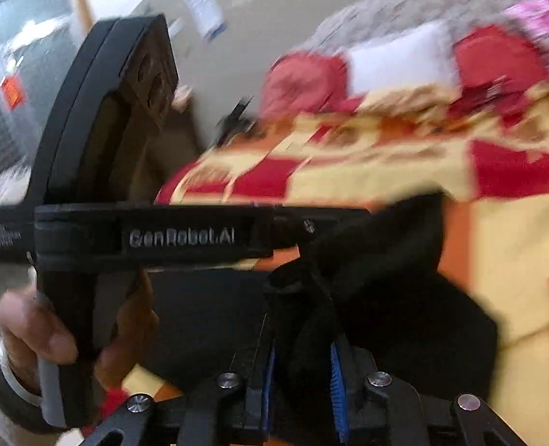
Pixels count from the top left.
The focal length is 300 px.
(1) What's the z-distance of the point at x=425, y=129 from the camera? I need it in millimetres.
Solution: 680
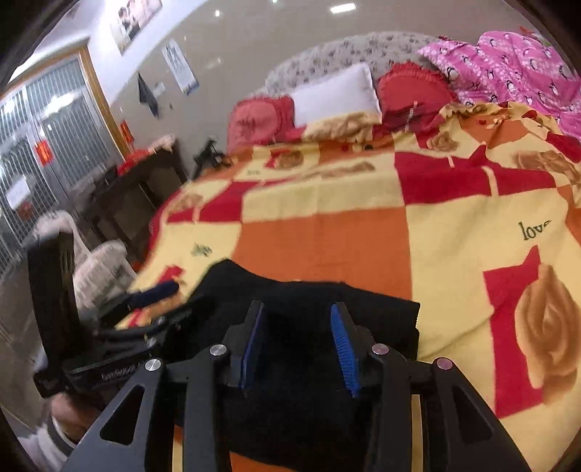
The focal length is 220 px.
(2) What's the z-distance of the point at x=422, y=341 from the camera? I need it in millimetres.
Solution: 147
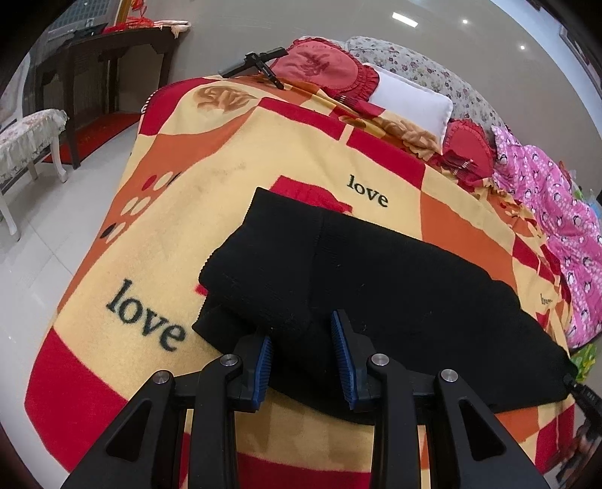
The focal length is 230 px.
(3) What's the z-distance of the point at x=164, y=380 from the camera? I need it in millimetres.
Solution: 60
